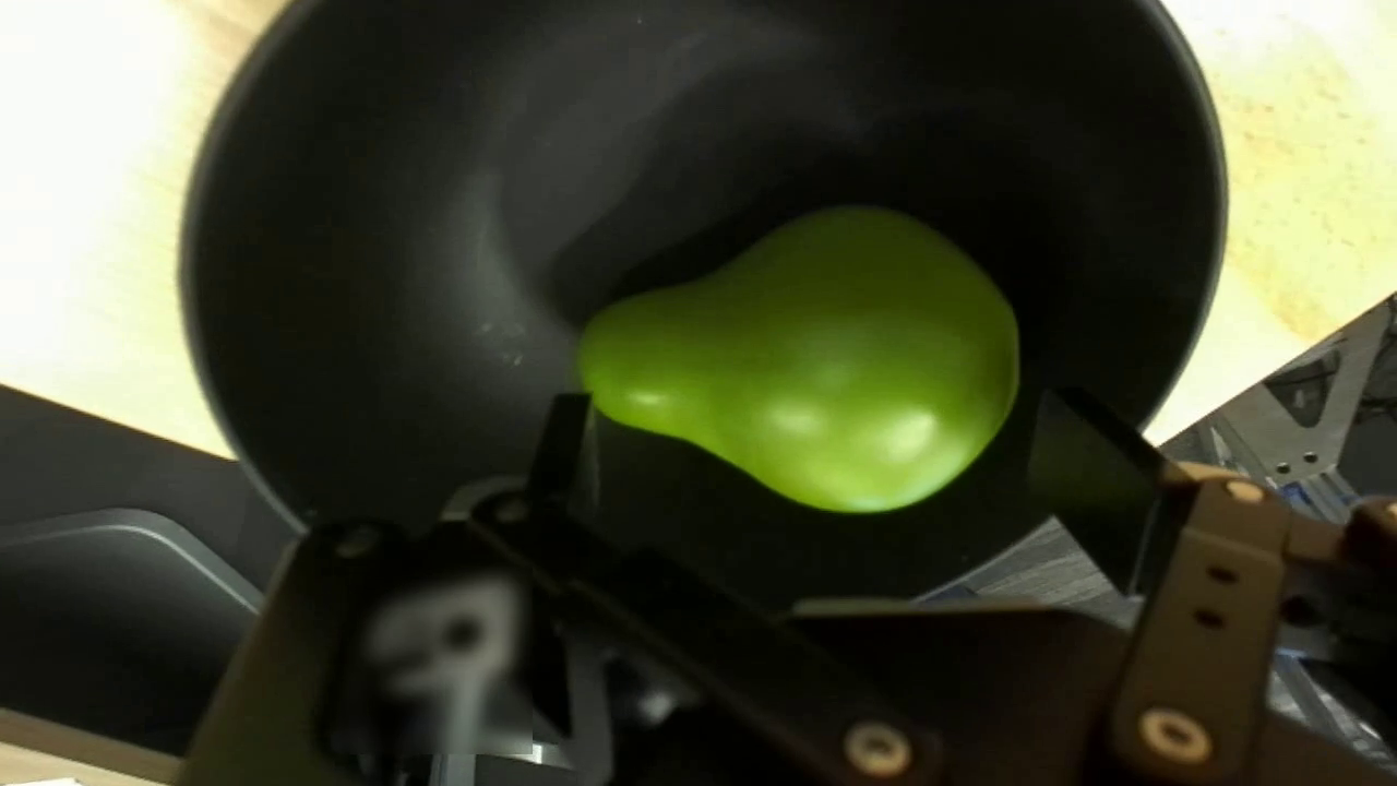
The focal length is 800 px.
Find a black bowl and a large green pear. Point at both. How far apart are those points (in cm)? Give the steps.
Black bowl: at (487, 165), depth ≈ 16.9 cm
Large green pear: at (822, 361), depth ≈ 15.3 cm
Offset in the image plane ≈ 8.0 cm
Depth offset = 16.9 - 15.3 = 1.6 cm
Straight-line distance = √(offset in the image plane² + depth offset²) = √(8.0² + 1.6²) = 8.2 cm
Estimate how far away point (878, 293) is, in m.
0.154
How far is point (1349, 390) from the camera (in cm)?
111.6
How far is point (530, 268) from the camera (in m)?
0.189
